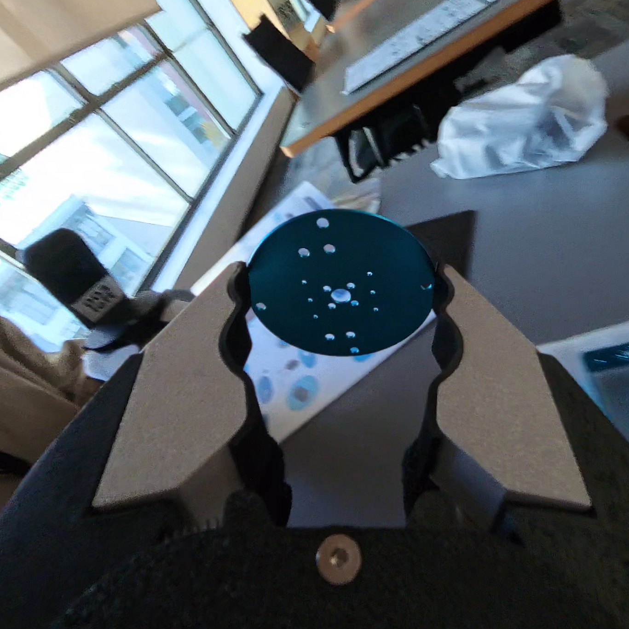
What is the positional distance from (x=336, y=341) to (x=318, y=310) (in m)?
0.018

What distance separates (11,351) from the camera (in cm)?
51.9

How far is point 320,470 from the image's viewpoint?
318mm

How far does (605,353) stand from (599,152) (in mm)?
246

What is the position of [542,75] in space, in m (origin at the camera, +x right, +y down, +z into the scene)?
(0.229, -0.239, 0.345)

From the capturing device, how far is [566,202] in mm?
325

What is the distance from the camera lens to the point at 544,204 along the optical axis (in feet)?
1.116

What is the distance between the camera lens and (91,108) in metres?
2.455

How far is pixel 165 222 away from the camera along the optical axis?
2.767m

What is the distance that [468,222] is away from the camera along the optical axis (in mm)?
390

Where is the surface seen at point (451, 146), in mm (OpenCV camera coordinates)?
(164, -200, 421)

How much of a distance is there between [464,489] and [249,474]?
41 mm

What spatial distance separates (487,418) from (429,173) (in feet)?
1.601

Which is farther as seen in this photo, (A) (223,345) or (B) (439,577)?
(A) (223,345)

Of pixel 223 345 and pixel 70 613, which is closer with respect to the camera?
pixel 70 613

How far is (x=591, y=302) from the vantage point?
257 millimetres

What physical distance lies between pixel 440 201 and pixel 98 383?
504mm

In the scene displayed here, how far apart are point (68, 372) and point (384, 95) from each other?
2.736 ft

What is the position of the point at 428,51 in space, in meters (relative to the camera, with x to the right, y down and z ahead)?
(0.256, -0.587, 0.791)

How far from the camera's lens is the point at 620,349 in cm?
20.6
